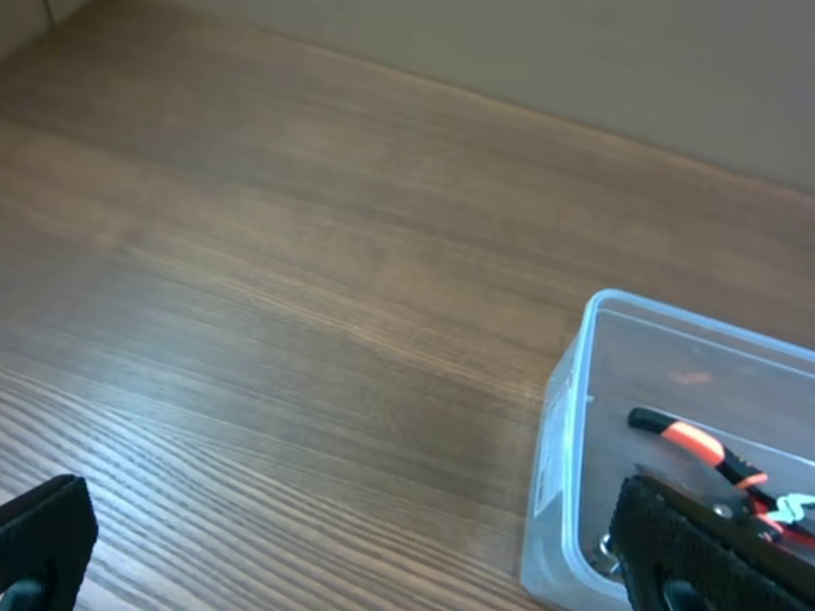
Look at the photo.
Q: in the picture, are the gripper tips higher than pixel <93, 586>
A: yes
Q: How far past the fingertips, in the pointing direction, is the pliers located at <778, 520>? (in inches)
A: 7.2 inches
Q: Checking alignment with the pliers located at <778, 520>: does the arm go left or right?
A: right
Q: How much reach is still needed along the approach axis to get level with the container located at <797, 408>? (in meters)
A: 0.236 meters
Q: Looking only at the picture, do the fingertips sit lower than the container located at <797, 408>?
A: yes
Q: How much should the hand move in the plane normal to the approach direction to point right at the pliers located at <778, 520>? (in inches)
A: right: 10.6 inches, down: 8.0 inches
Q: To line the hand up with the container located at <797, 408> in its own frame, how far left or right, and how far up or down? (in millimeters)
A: right: 302 millimeters, down: 155 millimeters
